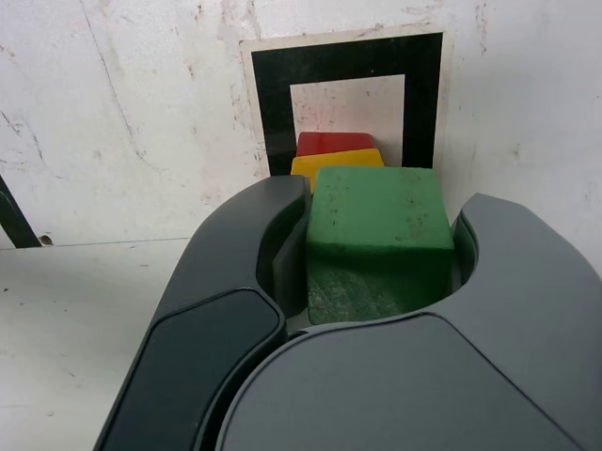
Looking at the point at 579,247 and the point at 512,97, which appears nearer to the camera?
the point at 512,97

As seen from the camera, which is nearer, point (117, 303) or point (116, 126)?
point (116, 126)

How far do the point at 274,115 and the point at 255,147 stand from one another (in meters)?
0.022

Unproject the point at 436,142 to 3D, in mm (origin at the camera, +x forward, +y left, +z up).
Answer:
(212, -80, 49)

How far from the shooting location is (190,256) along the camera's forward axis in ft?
0.283

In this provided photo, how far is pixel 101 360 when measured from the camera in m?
0.320

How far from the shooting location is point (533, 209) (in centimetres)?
23.2

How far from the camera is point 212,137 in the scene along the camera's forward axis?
0.705 feet

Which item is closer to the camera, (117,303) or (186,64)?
(186,64)

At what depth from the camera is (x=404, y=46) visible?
18.7 centimetres

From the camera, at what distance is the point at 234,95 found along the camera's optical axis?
0.663ft

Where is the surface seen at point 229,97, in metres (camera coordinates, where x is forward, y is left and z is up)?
(0.202, 0.038, 0.071)

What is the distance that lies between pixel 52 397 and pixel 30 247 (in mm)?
182

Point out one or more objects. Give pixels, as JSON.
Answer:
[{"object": "green cube", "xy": [375, 235]}, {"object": "yellow cube", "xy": [339, 158]}]

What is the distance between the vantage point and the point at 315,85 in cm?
19.8

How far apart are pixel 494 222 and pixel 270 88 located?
0.484 ft

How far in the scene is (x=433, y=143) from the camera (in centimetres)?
21.3

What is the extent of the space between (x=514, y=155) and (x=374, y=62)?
10.0cm
